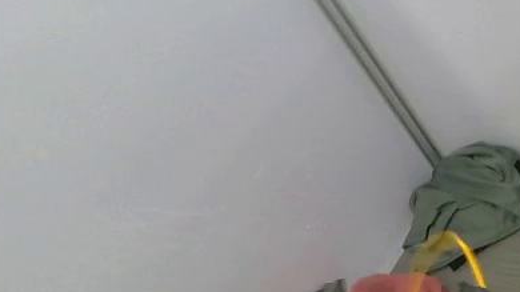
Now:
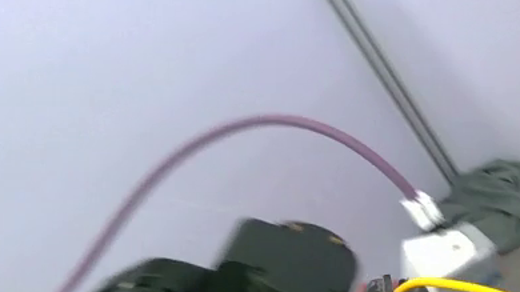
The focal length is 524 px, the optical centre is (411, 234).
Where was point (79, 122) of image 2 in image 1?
[40, 136]
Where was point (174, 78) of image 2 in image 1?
[139, 78]
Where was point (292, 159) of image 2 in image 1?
[271, 153]
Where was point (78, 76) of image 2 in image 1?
[32, 85]
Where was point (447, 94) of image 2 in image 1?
[429, 77]
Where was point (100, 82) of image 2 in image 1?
[59, 89]
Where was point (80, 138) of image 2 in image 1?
[43, 153]
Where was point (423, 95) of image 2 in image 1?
[403, 76]
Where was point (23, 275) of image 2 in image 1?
out of view
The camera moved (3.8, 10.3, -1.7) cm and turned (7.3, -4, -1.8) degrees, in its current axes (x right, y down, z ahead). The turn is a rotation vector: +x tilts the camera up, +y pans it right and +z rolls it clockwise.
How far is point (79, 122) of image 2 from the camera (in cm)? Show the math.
Same point in image 1: (40, 136)
Lens distortion: too large to triangulate
Estimated depth ≈ 71.1 cm
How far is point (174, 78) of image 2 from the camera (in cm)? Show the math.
Same point in image 1: (139, 78)
Lens distortion: small
Without the rotation = (139, 78) rotated by (-7.3, 4, 1.8) degrees = (195, 145)
Disparity in y = 145 - 78 = 67 px
Pixels from centre = 145 - 234 = -89 px
Depth = (focal length × move down - pixels from centre × move ahead) / disparity = (524 × 10.3 - (-89) × (-1.7)) / 67 = (5397.2 - 151.3) / 67 = 5245.9 / 67 = 78.3 cm
